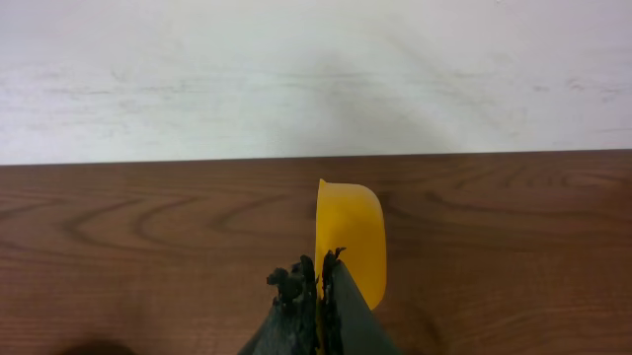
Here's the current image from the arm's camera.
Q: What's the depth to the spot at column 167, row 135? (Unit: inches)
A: 17.4 inches
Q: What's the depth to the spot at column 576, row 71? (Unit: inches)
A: 14.9 inches
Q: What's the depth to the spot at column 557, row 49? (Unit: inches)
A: 13.8 inches
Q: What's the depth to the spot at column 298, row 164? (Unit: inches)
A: 19.1 inches
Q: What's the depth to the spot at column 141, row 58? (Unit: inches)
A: 13.4 inches
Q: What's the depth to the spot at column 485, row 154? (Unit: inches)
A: 19.6 inches
